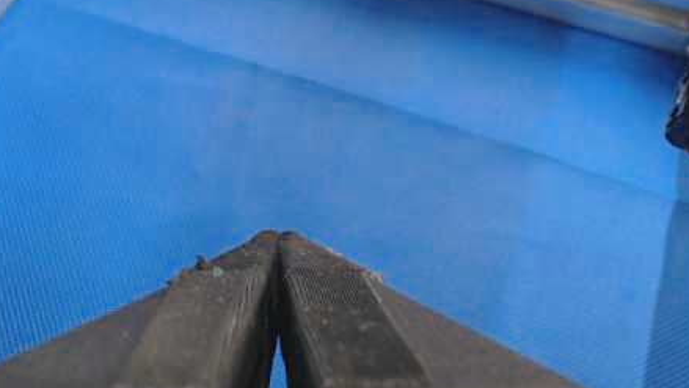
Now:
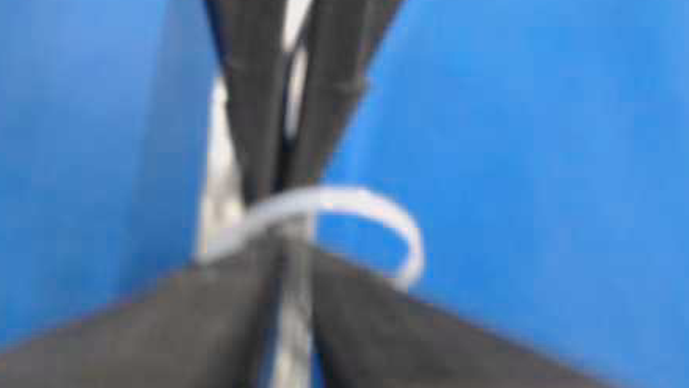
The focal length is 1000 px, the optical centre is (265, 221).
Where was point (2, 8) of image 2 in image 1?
hidden
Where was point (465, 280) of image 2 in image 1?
out of view
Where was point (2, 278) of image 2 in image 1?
out of view
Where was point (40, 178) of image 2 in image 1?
out of view
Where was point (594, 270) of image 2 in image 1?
out of view
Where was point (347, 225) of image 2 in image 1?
out of view
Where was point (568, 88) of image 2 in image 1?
out of view
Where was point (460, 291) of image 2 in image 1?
out of view
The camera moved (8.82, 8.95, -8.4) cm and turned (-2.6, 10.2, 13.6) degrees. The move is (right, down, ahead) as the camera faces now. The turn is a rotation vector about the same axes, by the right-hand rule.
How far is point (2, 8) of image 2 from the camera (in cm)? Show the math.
Same point in image 1: hidden, so can't triangulate
Depth ≈ 32.7 cm
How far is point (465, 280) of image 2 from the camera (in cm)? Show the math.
Same point in image 1: out of view, so can't triangulate
Depth ≈ 27.6 cm
